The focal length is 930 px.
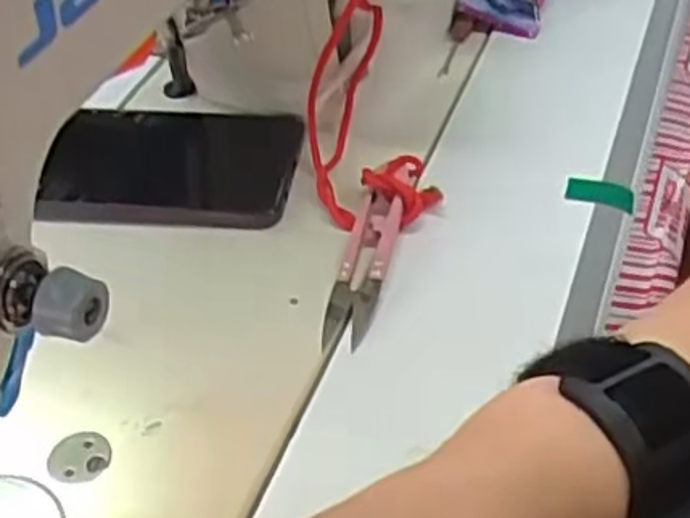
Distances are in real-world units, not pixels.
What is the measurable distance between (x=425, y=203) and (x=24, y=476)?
0.208 metres

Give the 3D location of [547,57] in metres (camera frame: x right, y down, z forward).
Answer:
(0.118, -0.118, 0.543)

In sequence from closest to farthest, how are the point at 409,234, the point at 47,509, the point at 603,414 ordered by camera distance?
the point at 603,414, the point at 47,509, the point at 409,234

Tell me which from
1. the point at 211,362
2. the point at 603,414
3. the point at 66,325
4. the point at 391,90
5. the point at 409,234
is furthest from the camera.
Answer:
the point at 391,90

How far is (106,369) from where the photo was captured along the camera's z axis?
0.394m

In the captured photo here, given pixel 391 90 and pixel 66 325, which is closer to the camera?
pixel 66 325

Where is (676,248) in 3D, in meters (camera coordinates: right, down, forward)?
(0.158, -0.005, 0.444)

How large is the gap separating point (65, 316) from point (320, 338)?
0.538ft

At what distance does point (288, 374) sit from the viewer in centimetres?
39.2

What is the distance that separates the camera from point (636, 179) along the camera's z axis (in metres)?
0.450

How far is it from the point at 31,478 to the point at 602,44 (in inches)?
15.44

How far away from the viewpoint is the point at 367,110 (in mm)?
486

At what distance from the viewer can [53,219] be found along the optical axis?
18.55 inches

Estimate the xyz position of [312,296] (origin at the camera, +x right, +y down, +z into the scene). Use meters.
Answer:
(-0.014, 0.017, 0.413)

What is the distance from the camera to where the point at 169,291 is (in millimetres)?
424

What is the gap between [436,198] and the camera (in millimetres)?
437

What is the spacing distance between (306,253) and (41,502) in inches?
6.14

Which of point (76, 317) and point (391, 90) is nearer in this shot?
point (76, 317)

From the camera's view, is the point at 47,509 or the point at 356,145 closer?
the point at 47,509

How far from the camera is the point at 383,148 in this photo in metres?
0.492

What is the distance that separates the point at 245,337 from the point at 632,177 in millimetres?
202

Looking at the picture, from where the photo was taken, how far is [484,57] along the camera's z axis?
533mm
